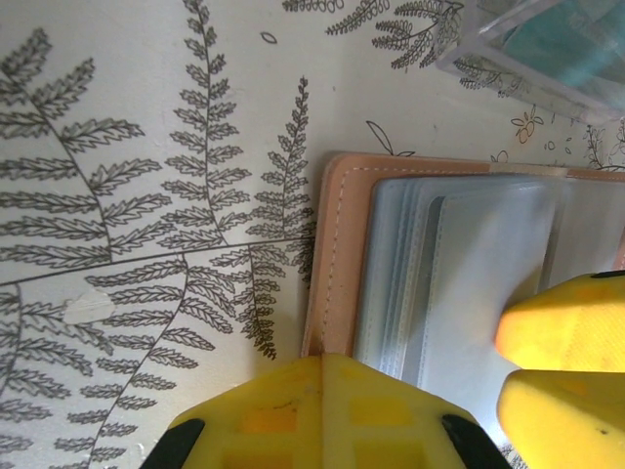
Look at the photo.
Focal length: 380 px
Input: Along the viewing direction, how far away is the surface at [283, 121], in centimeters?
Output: It's about 7.6 centimeters away.
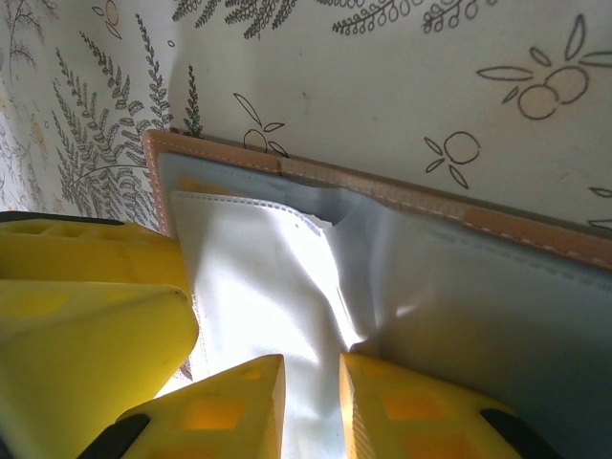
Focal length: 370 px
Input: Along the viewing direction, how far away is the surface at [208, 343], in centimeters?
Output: It's about 13.0 centimeters away.
